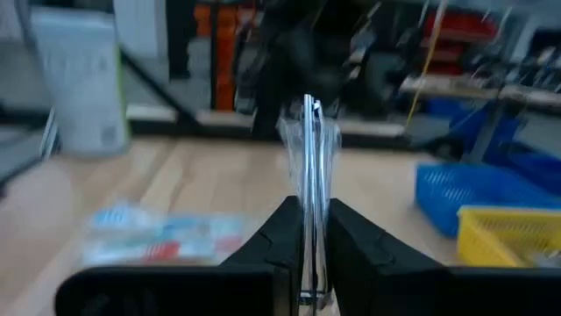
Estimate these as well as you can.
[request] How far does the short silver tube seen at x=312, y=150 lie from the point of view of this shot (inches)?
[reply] 3.8 inches
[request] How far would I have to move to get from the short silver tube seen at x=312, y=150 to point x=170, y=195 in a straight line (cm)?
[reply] 34.5 centimetres
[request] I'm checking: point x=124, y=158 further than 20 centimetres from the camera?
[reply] yep
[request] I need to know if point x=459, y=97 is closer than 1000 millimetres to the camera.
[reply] nope
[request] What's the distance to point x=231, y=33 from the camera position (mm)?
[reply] 2298 millimetres
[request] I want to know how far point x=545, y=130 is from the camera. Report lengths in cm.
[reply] 404.9 centimetres
